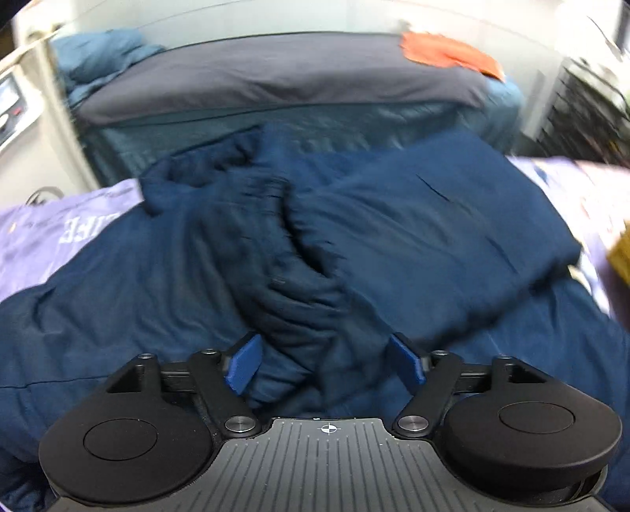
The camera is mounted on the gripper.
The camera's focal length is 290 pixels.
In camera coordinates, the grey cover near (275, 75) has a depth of 59.8 cm.
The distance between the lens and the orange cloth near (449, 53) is 55.7 cm.
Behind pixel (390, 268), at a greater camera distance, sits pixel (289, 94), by 45.4 cm.
